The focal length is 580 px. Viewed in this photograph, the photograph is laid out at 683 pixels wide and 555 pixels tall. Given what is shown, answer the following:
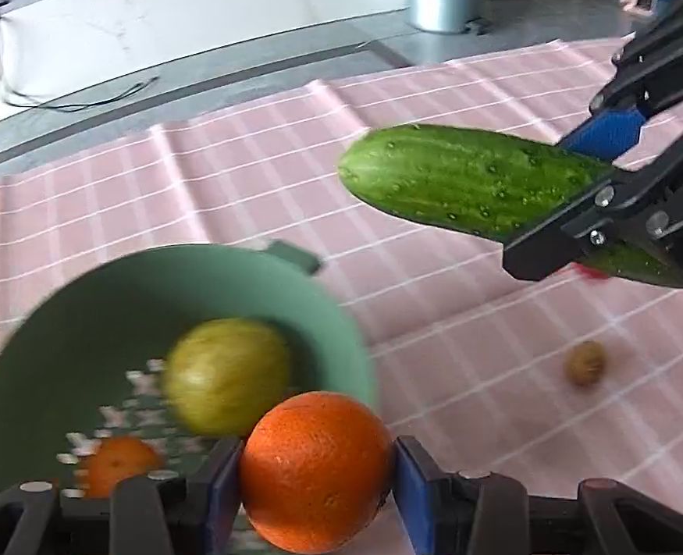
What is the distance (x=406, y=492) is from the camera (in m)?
0.129

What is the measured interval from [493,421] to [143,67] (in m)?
1.569

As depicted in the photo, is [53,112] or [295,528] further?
[53,112]

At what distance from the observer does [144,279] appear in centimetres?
31.3

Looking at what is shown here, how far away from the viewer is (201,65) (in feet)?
5.110

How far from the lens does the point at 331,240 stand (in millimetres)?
432

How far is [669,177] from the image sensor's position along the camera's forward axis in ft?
0.445

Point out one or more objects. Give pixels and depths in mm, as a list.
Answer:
- orange [314,471]: 132 mm

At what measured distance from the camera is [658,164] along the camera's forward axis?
140 mm

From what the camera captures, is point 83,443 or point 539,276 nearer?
point 539,276

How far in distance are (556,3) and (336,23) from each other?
2.991 ft

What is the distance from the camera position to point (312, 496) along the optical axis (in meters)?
0.131

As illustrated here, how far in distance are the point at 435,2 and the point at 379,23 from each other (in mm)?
201

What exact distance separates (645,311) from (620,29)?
6.266ft

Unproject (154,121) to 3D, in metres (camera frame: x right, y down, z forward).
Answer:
(-0.454, -0.388, 1.348)

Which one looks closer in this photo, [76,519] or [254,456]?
[76,519]

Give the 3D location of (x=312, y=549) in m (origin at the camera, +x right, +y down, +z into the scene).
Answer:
(-0.007, 0.069, 0.137)

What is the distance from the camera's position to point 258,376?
289mm
